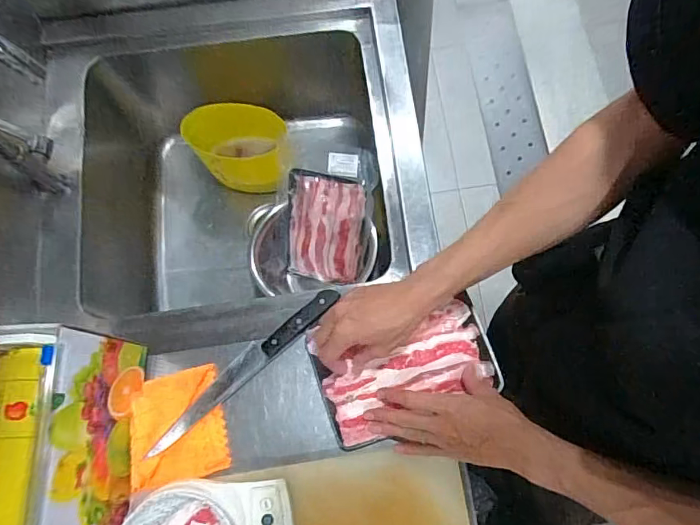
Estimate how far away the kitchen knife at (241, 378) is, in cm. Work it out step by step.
Opposite edges: (148, 452), (338, 291)
True size parallel to the image plane ≈ 32.3 cm
Apparent size = √((338 - 148)² + (452 - 291)²) = 249 px
Focal length ≈ 450 px
Distance = focal length × true size / apparent size = 450 × 32.3 / 249 = 58.4 cm
